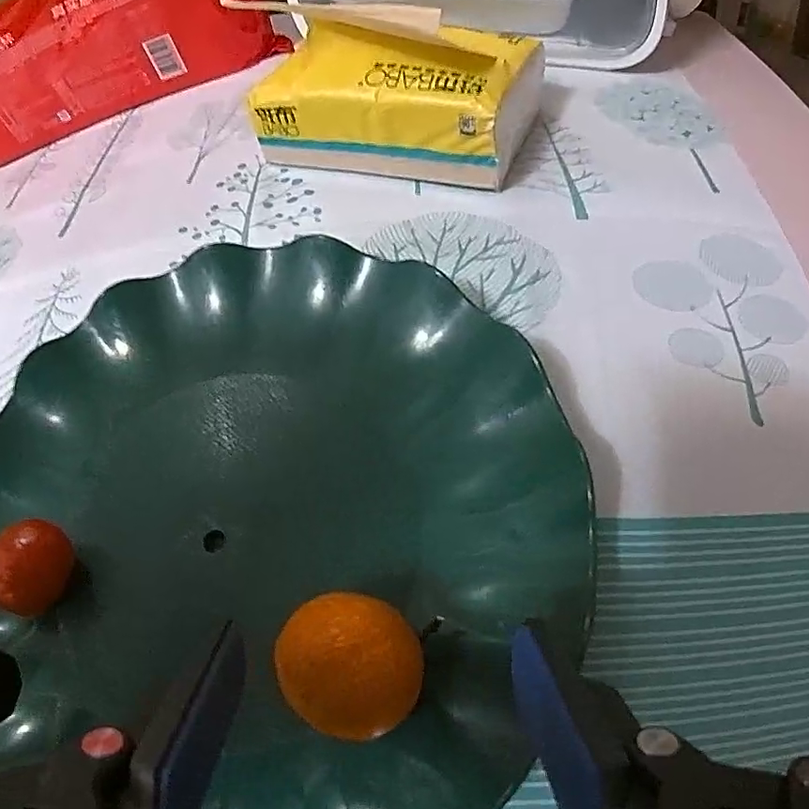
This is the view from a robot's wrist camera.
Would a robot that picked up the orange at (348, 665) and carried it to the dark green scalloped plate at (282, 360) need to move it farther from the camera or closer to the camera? Farther.
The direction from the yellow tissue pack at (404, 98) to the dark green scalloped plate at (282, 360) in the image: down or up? Down.
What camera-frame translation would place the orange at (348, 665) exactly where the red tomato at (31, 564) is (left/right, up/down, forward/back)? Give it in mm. Left: 110 millimetres, then up: 14 millimetres, then forward: 40 millimetres.
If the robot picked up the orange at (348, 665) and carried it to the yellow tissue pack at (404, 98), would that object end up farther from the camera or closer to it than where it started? Farther.
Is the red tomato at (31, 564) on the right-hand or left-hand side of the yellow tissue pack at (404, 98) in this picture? Left.
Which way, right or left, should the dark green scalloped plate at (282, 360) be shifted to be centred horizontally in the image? Right.
